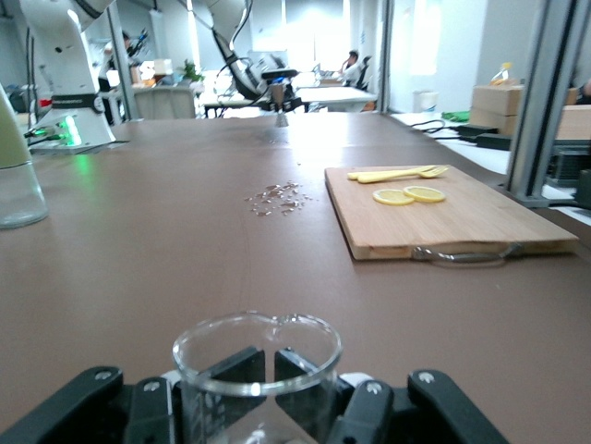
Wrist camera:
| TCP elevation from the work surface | 6.7 centimetres. |
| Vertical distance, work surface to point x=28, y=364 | 0.0 centimetres. |
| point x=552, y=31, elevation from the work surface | 22.4 centimetres. |
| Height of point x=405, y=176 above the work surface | 1.9 centimetres. |
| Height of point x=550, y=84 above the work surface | 16.3 centimetres. |
